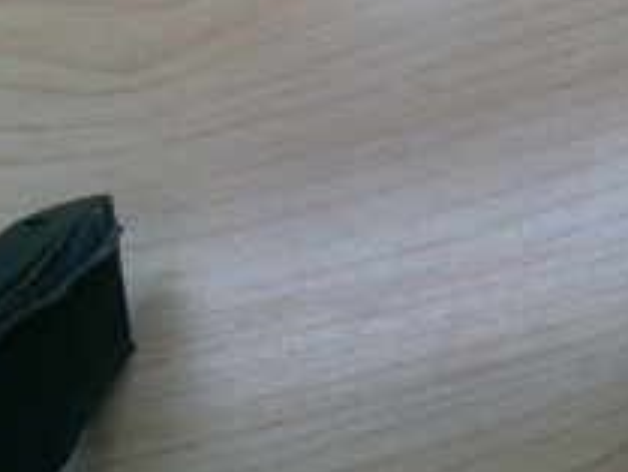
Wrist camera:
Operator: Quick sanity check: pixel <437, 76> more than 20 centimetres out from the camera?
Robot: no
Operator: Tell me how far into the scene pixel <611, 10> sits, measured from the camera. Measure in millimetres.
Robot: 116
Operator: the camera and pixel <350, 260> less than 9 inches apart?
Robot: yes
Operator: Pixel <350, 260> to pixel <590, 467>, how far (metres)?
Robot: 0.05
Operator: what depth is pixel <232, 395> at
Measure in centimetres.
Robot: 10
